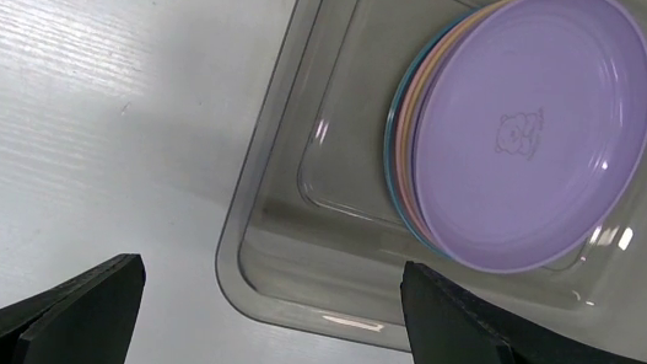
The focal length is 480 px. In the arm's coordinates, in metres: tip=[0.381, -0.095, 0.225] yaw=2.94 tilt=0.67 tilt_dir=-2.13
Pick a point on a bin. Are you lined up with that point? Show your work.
Bin: pixel (276, 210)
Spot straight below the gripper: (204, 164)
Offset right in the image: about 0.054 m
Offset up in the image: about -0.038 m
Image right, in the arm's axes = (cos(yaw), sin(yaw)) = (cos(2.94), sin(2.94)) = (-0.980, 0.200)
Image up, in the arm's axes = (-sin(yaw), cos(yaw)) = (-0.200, -0.980)
Move = offset right * image right + offset up * image up = 0.054 * (-0.980, 0.200) + (-0.038) * (-0.200, -0.980) = (-0.045, 0.048) m
Target = tip + move = (0.381, -0.095) + (-0.045, 0.048) = (0.336, -0.047) m
Distance to move = sqrt((-0.045)^2 + 0.048^2) = 0.066 m
Lined up (within 0.02 m)? 0.066 >= 0.02, so no
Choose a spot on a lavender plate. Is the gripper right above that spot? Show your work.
Lavender plate: pixel (528, 143)
Spot straight below the gripper: (204, 164)
Offset right in the image: about 0.234 m
Offset up in the image: about 0.014 m
Image right, in the arm's axes = (cos(yaw), sin(yaw)) = (cos(2.94), sin(2.94)) = (-0.980, 0.200)
Image up, in the arm's axes = (-sin(yaw), cos(yaw)) = (-0.200, -0.980)
Move = offset right * image right + offset up * image up = 0.234 * (-0.980, 0.200) + 0.014 * (-0.200, -0.980) = (-0.232, 0.033) m
Target = tip + move = (0.381, -0.095) + (-0.232, 0.033) = (0.149, -0.062) m
Distance to move = sqrt((-0.232)^2 + 0.033^2) = 0.234 m
Lined up (within 0.02 m)? 0.234 >= 0.02, so no
